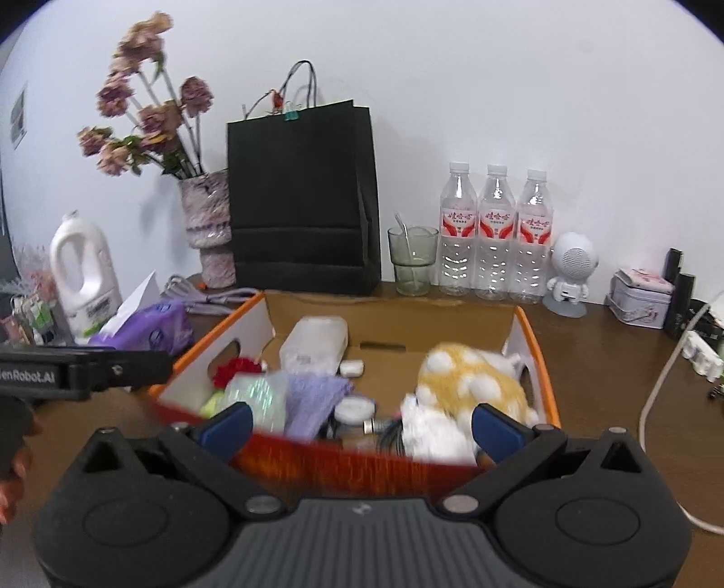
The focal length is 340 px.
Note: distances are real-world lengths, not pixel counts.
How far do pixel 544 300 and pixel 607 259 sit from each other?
0.149 m

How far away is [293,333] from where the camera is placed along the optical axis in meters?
0.384

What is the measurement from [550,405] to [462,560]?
0.211 metres

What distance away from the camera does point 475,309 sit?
36.5 cm

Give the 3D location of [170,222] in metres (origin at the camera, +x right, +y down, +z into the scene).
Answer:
(-0.507, -0.272, 0.749)

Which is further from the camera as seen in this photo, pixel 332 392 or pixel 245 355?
pixel 245 355

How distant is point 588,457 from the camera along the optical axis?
0.064m

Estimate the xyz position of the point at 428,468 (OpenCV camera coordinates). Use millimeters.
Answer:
(39, 86, 188)

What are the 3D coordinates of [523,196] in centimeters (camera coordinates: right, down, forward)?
(25.2, -20.5, 46.0)

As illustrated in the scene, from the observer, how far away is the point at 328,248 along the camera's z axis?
0.520 meters

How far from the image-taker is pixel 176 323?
16.36 inches

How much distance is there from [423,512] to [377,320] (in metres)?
0.352

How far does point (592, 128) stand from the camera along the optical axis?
1.240 ft

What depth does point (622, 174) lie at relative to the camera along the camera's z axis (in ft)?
1.289

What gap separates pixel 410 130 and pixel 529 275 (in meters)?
0.311

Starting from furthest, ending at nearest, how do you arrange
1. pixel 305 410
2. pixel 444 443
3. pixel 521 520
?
pixel 305 410 → pixel 444 443 → pixel 521 520

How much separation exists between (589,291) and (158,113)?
2.649 ft

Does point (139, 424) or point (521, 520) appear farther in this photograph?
point (139, 424)

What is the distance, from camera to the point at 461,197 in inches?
19.08

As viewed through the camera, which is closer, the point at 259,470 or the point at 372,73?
the point at 259,470

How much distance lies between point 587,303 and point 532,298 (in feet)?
0.384

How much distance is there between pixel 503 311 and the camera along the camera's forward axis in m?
0.359

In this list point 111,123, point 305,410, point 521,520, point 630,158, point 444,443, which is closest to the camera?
point 521,520
